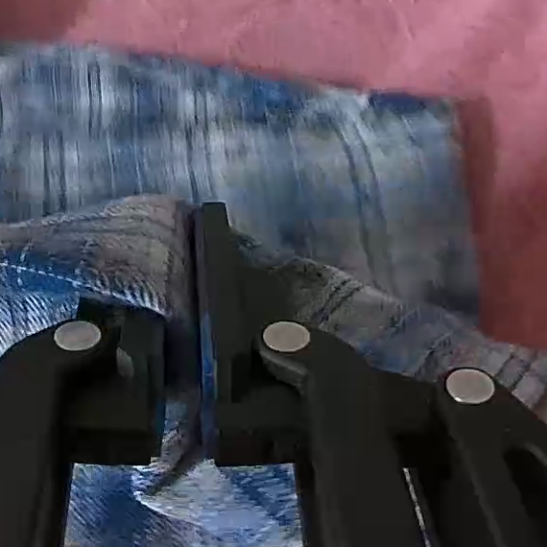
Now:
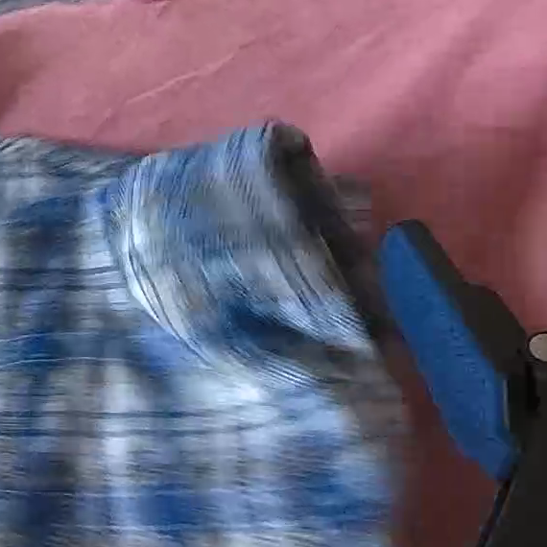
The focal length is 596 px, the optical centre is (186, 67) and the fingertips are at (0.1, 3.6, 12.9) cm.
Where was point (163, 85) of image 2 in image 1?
out of view
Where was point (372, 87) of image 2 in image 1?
[449, 12]
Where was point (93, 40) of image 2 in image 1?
out of view
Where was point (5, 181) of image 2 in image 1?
[76, 95]
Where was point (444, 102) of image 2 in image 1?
[520, 32]
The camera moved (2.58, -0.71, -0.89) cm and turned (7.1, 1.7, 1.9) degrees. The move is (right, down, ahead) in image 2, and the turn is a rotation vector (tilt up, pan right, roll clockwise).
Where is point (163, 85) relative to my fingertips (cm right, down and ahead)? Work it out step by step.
Same point in image 1: out of view, so can't triangulate
Depth by eye ≈ 28.7 cm
Right of the camera = (x − centre x) × depth ÷ focal length = (163 − 186) × 28.7 ÷ 596 = -1.1 cm
Down from the camera = (y − centre y) × depth ÷ focal length = (85 − 67) × 28.7 ÷ 596 = 0.9 cm
Offset = (right, down, depth) − fingertips = (-1.1, 0.9, 28.7) − (0.1, 3.6, 12.9) = (-1.2, -2.7, 15.8) cm
Is that point where the fingertips would close? no
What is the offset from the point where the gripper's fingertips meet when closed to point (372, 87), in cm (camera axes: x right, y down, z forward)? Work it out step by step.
Same point in image 1: (449, 12)
Lens distortion: too large to triangulate
Depth by eye ≈ 25.9 cm
Right of the camera ≈ 8.4 cm
Down from the camera ≈ 0.9 cm
Offset = (right, down, depth) − fingertips = (8.4, 0.9, 25.9) − (0.1, 3.6, 12.9) = (8.3, -2.7, 13.0) cm
Is that point where the fingertips would close? no
